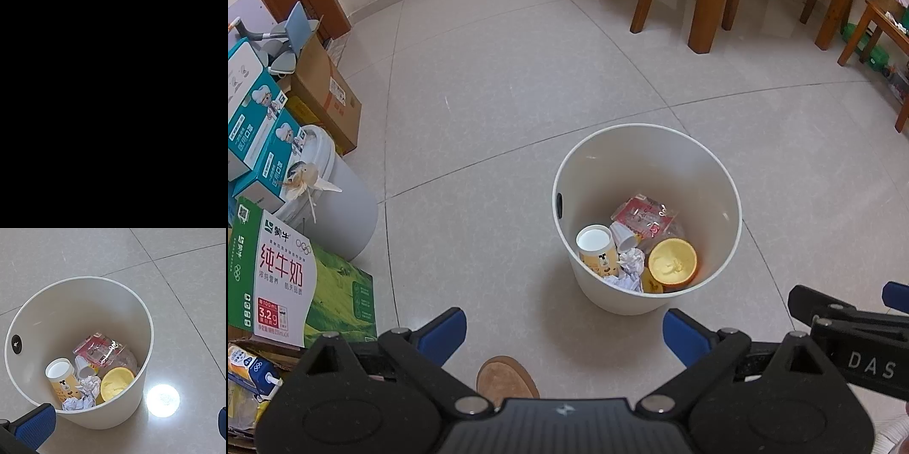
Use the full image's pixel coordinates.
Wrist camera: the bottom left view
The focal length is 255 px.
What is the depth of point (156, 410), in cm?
59.0
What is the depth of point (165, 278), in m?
0.78
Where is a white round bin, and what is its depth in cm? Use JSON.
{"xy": [35, 313], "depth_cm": 45.1}
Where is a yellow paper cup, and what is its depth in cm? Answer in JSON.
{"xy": [61, 378], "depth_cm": 48.9}
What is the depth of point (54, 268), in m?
0.82
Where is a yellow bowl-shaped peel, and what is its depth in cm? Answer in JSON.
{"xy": [116, 383], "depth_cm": 50.3}
